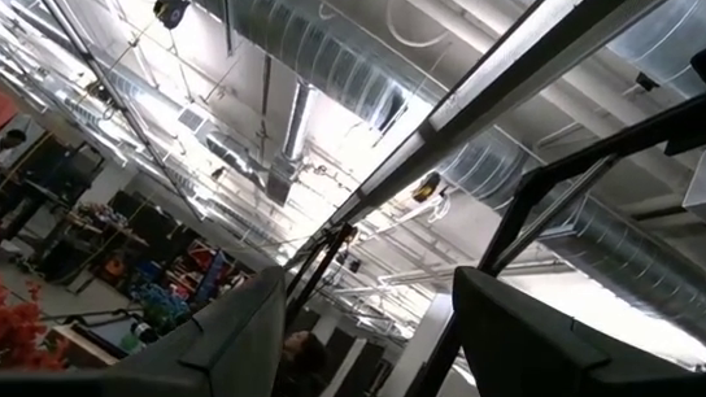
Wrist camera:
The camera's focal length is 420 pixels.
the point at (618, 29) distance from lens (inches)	42.0
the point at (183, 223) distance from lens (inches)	222.5
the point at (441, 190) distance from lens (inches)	145.7
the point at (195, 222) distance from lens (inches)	224.2
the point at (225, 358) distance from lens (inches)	2.4
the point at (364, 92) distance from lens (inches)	99.7
